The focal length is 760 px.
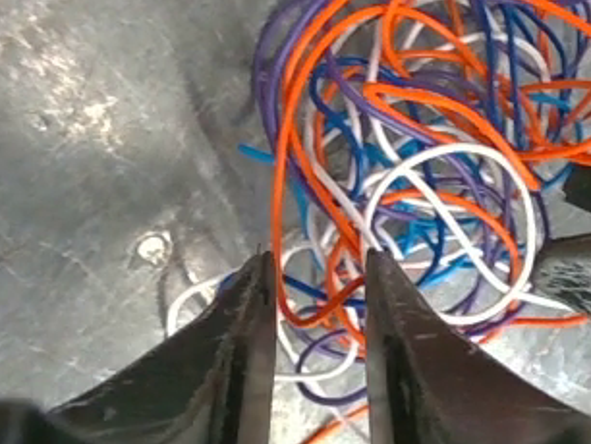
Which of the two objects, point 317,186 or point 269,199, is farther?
point 269,199

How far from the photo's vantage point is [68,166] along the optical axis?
162 mm

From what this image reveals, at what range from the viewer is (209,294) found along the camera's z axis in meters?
0.187

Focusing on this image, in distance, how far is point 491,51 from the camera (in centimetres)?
17.6

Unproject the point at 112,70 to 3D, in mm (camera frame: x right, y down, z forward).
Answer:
(-39, -32, 162)

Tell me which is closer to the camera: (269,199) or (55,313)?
(55,313)

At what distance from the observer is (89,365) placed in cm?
17.5

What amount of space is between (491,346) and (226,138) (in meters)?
0.121

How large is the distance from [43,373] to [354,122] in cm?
8.7

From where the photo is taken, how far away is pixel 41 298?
0.544 feet

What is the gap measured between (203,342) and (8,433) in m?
0.066

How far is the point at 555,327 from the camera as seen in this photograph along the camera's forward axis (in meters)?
0.263

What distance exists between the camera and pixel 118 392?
0.084 meters

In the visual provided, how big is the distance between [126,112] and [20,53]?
25 millimetres

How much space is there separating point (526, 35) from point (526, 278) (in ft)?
0.212

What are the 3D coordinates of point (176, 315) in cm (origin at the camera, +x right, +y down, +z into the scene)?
(-2.8, 2.2, 18.4)

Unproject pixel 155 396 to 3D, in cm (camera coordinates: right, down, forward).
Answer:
(-1.5, 1.8, 8.2)

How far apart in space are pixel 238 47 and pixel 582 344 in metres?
0.175

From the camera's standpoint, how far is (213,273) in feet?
0.612

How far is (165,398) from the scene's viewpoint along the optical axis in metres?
0.082
